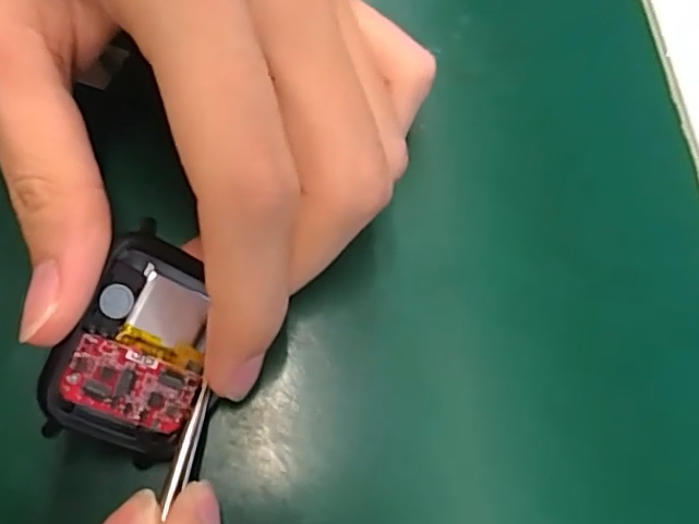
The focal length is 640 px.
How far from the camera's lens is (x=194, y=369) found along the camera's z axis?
140 mm

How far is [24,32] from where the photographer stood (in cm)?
12.7

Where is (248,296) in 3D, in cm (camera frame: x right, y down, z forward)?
(-2.0, 0.7, 12.4)

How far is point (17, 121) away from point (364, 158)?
0.234 ft

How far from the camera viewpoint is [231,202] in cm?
11.4

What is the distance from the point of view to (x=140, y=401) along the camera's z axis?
13.4 centimetres

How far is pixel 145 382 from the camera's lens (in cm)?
13.4

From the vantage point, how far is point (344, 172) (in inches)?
5.14

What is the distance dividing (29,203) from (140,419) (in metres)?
0.052

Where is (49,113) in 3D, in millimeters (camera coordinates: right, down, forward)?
(-62, -31, 126)

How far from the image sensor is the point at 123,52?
0.184m

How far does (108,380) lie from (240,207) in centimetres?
4.9

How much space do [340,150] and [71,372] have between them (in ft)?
0.234

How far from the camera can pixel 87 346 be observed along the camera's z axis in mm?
126

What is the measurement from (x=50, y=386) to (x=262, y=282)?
0.048 meters

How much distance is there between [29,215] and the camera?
0.122 metres

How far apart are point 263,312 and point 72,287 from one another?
0.123 feet

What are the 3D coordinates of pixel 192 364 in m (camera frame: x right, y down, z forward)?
(-0.035, 0.023, 0.140)
